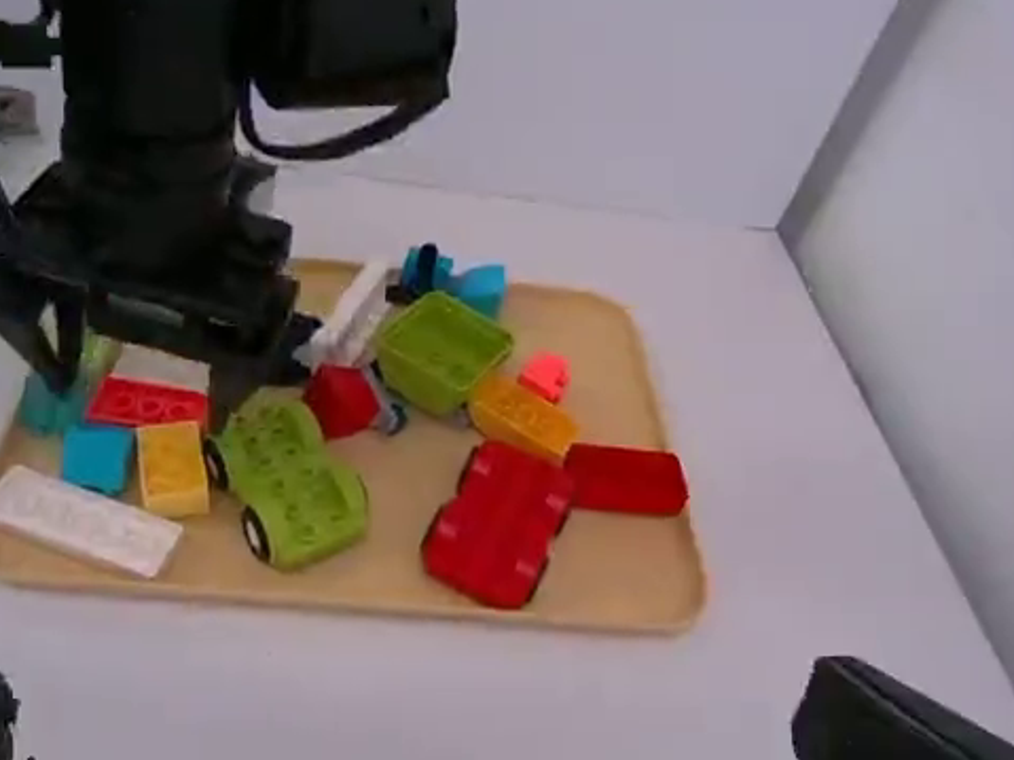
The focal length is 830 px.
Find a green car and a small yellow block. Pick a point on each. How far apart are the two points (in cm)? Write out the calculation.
Green car: pixel (305, 500), depth ≈ 42.2 cm
Small yellow block: pixel (174, 483), depth ≈ 42.1 cm
Offset across the image ≈ 6.7 cm
Depth offset = 42.2 - 42.1 = 0.1 cm
Total distance = sqrt(offset across the image^2 + depth offset^2) = sqrt(6.7^2 + 0.1^2) = 6.7 cm
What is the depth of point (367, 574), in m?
0.42
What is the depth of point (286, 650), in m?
0.39
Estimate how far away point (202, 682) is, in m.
0.38
